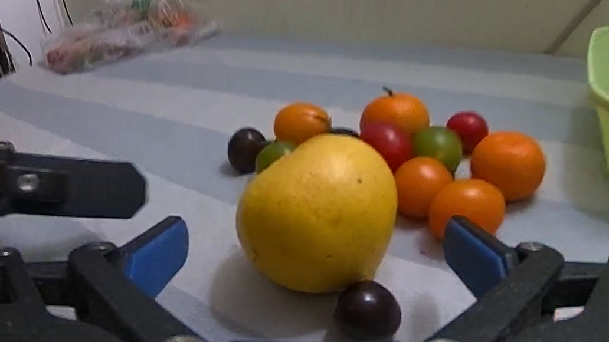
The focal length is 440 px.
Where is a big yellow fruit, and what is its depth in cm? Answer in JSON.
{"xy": [316, 217], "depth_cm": 14.9}
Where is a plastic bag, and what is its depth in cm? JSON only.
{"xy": [155, 17], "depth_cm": 57.7}
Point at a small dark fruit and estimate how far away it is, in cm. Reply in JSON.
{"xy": [369, 310], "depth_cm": 14.2}
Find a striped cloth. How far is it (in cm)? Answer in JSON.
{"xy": [165, 113], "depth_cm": 37.5}
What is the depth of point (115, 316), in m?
0.063
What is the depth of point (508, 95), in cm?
32.3
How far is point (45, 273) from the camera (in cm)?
7.7
